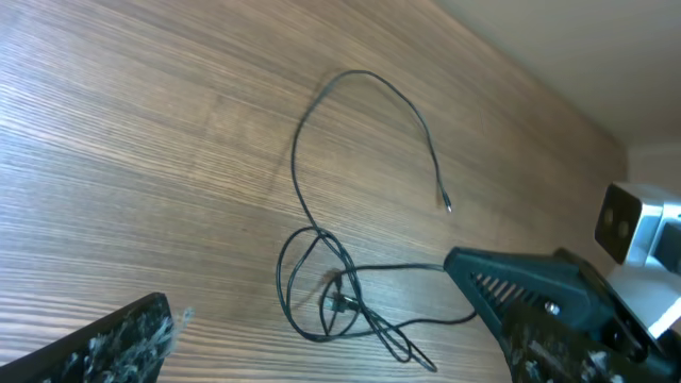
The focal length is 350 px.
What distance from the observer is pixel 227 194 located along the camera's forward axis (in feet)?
1.175

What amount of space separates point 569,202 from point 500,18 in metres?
0.394

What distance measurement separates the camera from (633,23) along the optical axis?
51.9 cm

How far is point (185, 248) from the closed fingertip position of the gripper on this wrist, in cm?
28.3

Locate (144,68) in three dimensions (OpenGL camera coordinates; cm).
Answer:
(-18.9, 11.9, -32.9)

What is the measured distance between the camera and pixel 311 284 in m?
0.397

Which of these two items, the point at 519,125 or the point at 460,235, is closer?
the point at 460,235

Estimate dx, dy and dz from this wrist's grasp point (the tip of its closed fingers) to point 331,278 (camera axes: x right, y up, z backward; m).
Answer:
(-0.011, -0.069, -0.316)

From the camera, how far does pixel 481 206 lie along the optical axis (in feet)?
1.834

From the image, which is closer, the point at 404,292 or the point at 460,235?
the point at 404,292

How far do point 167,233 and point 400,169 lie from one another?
0.299 m

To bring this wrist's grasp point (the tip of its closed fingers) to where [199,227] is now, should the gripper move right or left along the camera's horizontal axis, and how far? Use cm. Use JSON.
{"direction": "left", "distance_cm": 14.0}

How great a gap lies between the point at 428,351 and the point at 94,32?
1.743 ft

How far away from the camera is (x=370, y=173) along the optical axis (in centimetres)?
45.2

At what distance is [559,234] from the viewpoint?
2.196ft

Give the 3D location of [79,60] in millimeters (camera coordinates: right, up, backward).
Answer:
(-233, 117, -303)

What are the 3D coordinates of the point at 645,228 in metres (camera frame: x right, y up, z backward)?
(0.162, -0.019, -0.182)

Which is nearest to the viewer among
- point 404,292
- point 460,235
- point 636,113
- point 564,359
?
point 564,359

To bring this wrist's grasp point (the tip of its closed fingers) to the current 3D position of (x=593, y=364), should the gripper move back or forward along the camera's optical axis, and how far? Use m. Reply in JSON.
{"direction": "back", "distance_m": 0.032}

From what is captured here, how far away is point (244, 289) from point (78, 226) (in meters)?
0.159

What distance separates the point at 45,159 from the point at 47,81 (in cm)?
6.7

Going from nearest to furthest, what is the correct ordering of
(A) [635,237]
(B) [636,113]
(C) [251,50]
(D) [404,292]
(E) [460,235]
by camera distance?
(A) [635,237], (C) [251,50], (D) [404,292], (E) [460,235], (B) [636,113]

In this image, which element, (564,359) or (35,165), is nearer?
(564,359)

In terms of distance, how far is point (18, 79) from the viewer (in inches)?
11.08

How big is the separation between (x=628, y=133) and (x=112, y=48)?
39.62 inches

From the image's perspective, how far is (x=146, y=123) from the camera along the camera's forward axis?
0.326m

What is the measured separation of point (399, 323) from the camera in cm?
45.6
